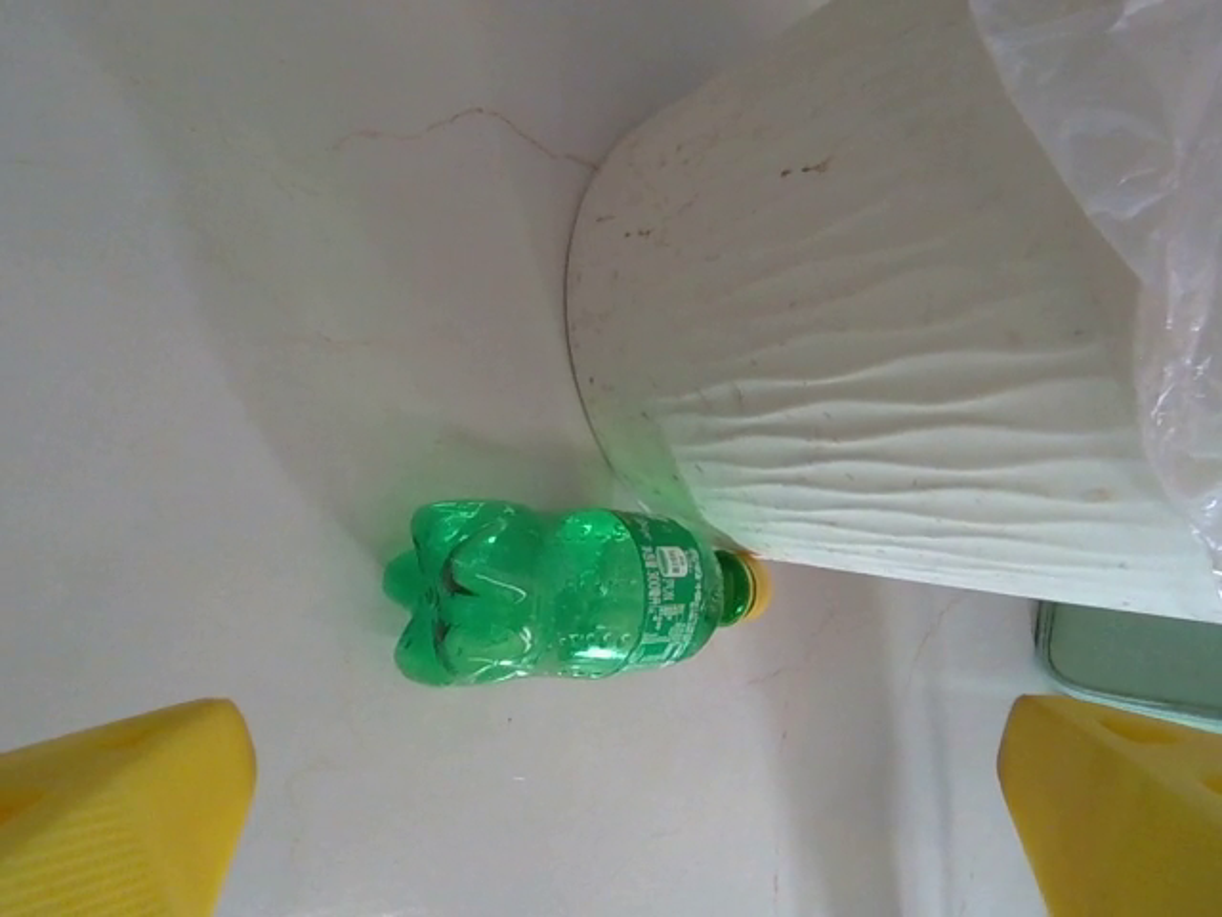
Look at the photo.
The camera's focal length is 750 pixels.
The span of the green bottle near (516, 591) from edge to edge is 0.054 metres.
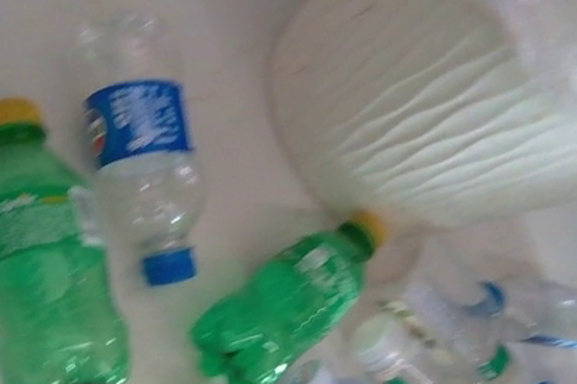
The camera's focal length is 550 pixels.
The span of the blue-capped bottle near (137, 126) from edge to edge is 0.053 metres.
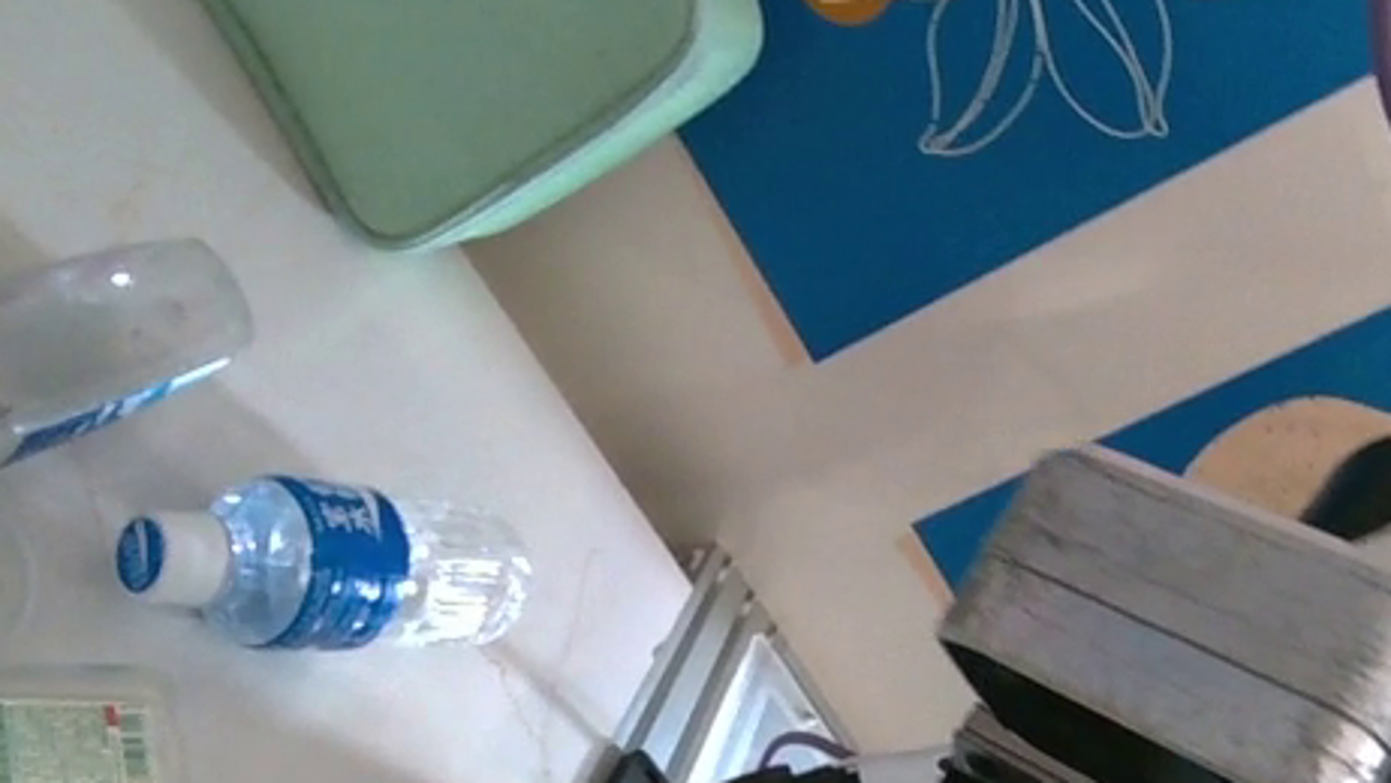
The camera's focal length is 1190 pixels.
The span of the blue-labelled bottle near (290, 561) from edge to edge is 0.060 metres.
